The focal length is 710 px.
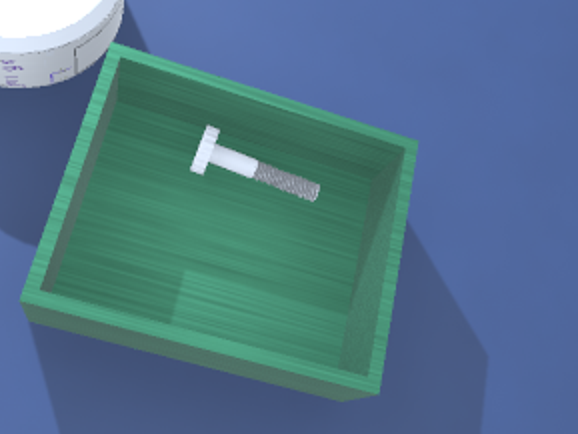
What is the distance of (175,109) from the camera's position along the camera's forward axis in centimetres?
28.3

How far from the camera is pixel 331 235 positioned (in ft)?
0.965

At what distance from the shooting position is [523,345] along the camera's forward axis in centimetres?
30.6

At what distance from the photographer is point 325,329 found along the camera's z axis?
28.1 cm

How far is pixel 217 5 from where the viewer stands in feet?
1.040

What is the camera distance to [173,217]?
279mm

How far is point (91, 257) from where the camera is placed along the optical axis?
0.870 feet

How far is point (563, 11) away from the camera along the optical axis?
37.1cm
